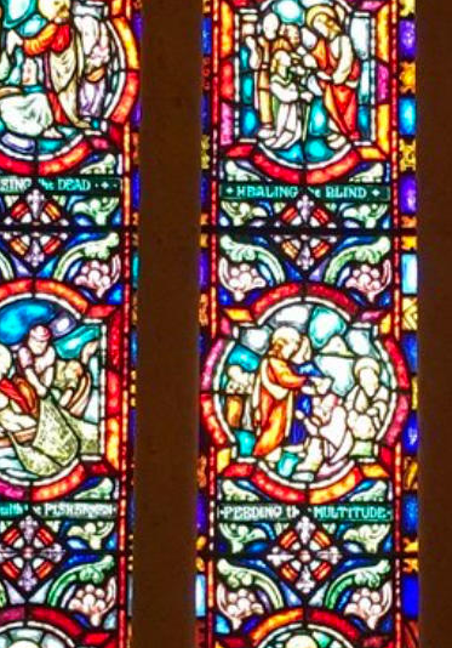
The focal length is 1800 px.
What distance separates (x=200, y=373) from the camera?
5192 mm

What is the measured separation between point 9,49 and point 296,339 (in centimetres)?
122

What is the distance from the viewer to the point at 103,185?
5.35 m

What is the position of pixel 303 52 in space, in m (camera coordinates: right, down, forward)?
(0.23, -0.81, 5.42)

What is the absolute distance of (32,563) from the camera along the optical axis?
511cm

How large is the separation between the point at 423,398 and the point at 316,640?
2.45 feet

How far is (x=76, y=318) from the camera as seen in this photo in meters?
5.26

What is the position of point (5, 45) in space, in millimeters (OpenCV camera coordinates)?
(-654, -825, 5441)

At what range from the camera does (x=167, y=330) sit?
5030 millimetres

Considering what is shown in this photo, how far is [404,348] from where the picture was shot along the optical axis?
17.2 ft

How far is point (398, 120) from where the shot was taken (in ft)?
17.7

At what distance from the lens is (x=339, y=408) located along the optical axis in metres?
5.19

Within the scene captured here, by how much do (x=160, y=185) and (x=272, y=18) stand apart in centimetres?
70

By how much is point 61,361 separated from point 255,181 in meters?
0.78

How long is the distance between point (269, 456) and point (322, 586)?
1.32ft

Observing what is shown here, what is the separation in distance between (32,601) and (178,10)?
1.73 metres

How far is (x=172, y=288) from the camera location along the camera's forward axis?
16.6ft

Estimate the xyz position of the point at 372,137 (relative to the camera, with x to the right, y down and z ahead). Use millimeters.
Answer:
(437, -554, 5386)
